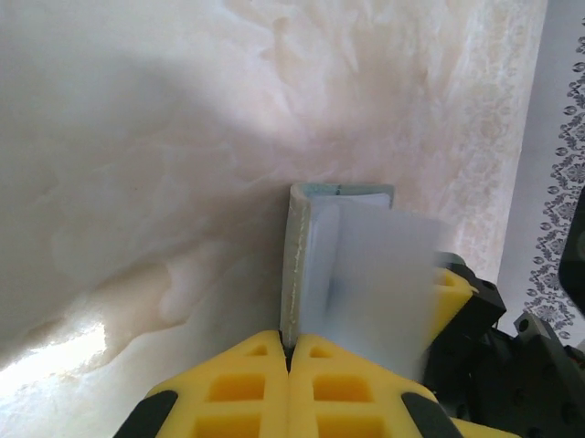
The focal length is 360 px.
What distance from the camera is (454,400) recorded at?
0.540 feet

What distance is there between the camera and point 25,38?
0.251ft

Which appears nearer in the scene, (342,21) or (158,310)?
(158,310)

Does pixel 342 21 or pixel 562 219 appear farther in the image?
pixel 562 219

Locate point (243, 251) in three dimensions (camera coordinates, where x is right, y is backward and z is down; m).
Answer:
(-0.016, -0.138, 0.011)

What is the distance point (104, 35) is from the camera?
0.09 m

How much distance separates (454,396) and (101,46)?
192 mm

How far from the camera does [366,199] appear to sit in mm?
195

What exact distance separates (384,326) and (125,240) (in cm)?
11.8

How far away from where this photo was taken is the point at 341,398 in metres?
0.07

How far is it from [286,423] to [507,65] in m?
0.45

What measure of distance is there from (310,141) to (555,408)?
0.420 ft

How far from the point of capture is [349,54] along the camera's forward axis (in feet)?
0.54

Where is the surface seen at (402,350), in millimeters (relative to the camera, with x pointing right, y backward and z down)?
(53, -164, 59)

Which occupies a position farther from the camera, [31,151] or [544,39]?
[544,39]

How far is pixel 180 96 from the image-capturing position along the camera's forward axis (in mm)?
106

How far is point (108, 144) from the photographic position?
0.307 ft

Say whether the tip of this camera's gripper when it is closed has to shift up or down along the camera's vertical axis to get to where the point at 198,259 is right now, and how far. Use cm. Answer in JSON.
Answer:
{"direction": "up", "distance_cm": 2.1}

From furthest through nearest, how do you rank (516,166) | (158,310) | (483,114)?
1. (516,166)
2. (483,114)
3. (158,310)

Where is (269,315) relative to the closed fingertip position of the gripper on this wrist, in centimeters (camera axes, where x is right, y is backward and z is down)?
(-0.8, -6.2, 0.6)

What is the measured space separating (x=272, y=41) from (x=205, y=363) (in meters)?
0.11

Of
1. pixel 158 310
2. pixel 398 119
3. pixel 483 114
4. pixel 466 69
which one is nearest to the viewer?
pixel 158 310

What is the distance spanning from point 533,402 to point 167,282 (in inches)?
5.17

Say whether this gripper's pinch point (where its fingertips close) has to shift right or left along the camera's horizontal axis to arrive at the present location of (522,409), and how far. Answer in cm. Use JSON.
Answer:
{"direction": "right", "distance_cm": 8.3}

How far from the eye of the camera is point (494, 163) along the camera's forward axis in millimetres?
416

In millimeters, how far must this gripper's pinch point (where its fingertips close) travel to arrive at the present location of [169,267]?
48

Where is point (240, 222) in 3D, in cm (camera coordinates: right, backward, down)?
(-1.7, -13.4, 0.0)
